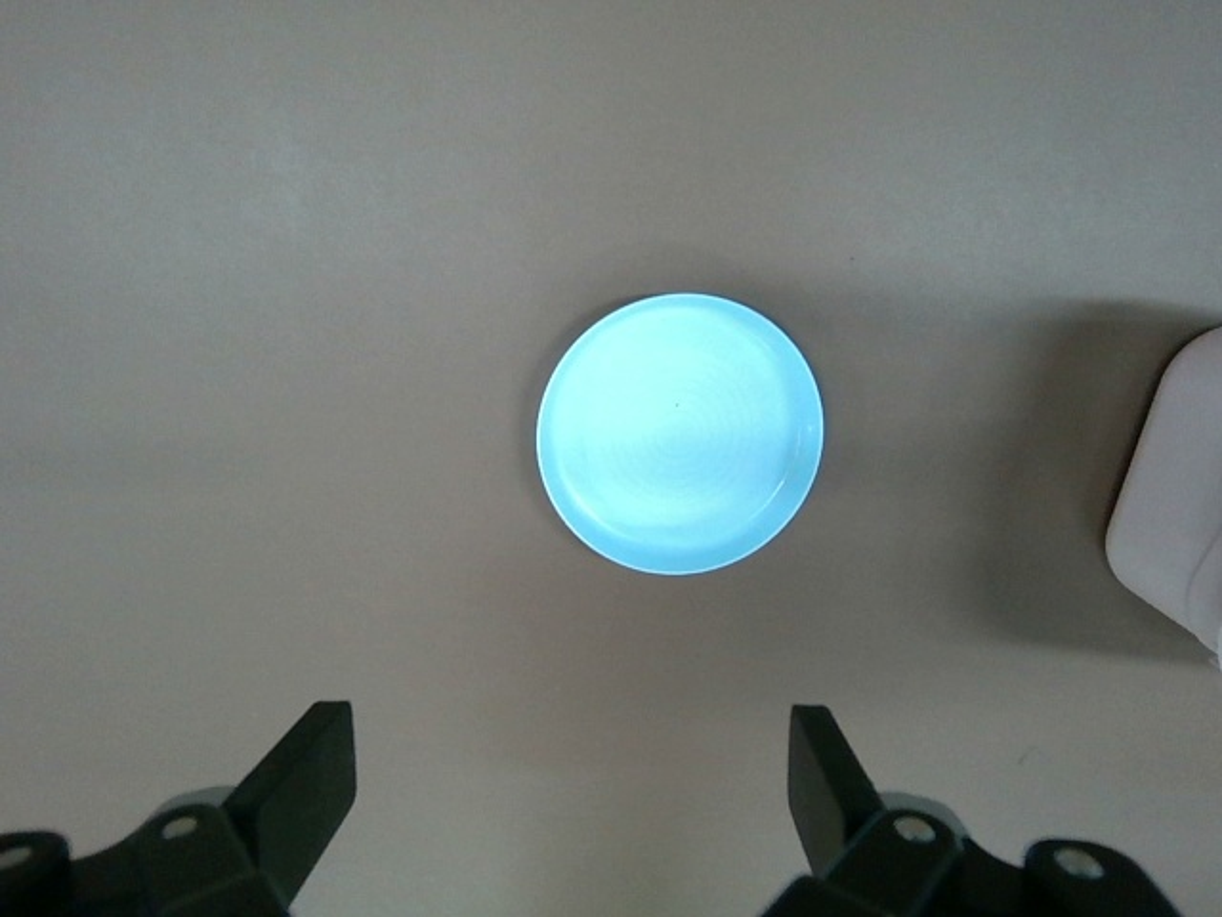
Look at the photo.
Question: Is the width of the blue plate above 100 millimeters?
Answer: yes

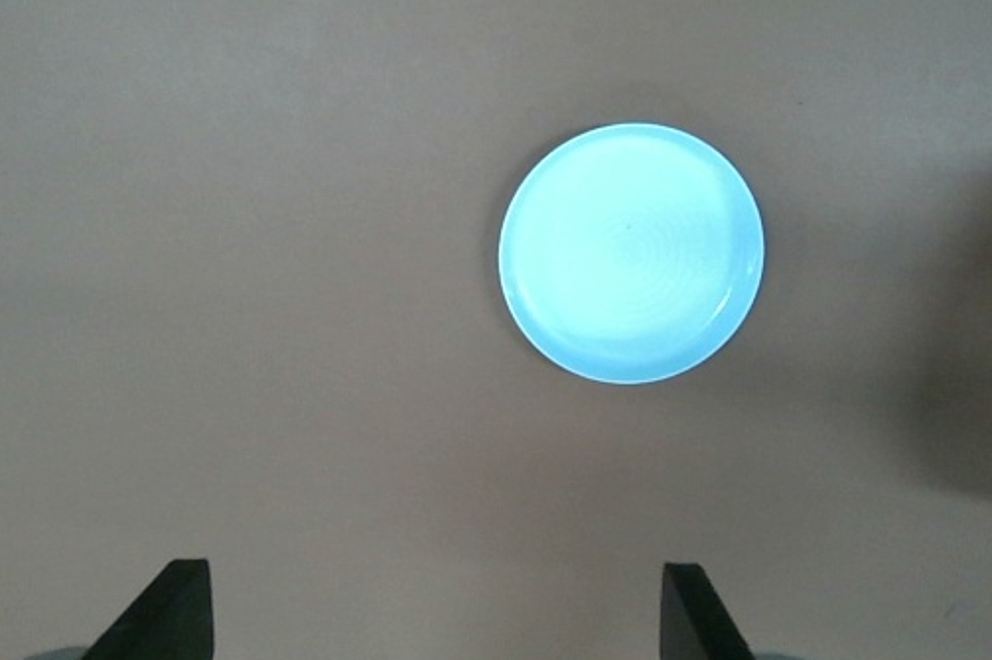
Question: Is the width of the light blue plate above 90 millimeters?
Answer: yes

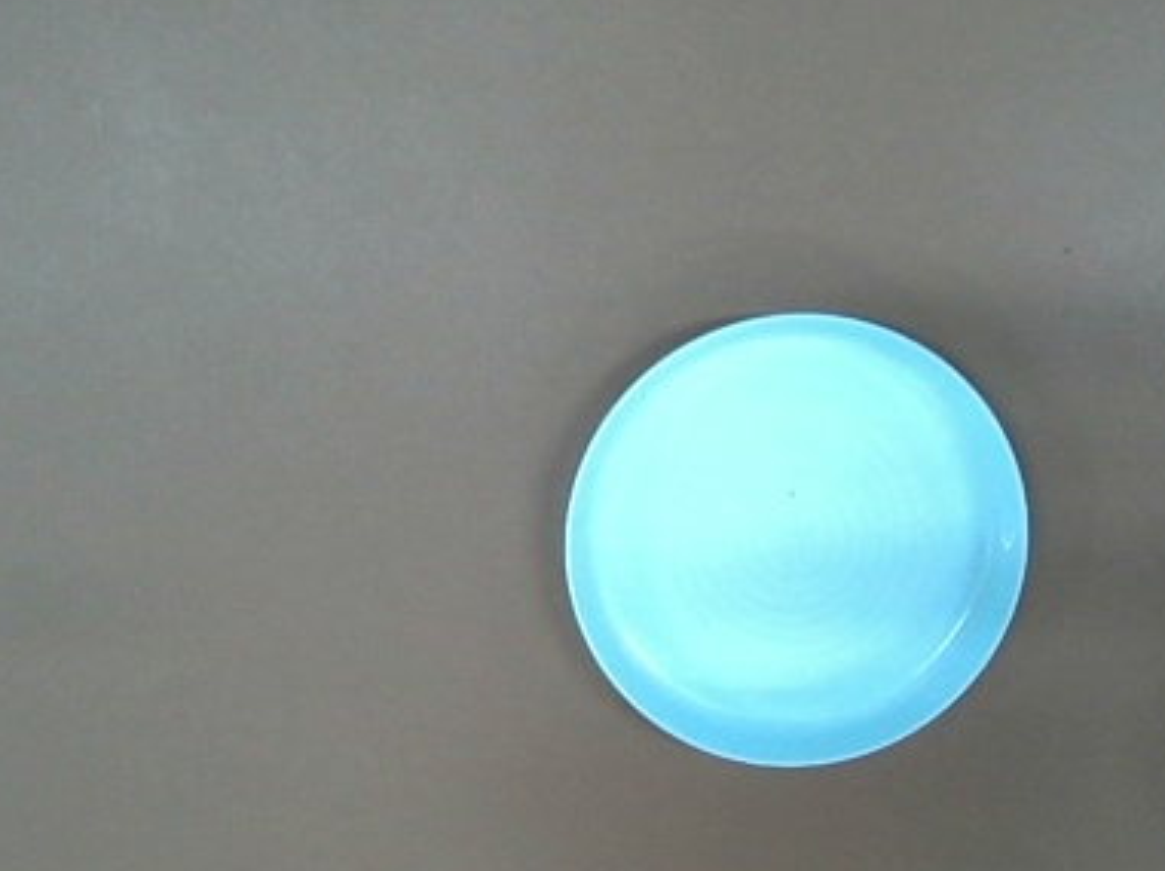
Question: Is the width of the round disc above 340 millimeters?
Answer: no

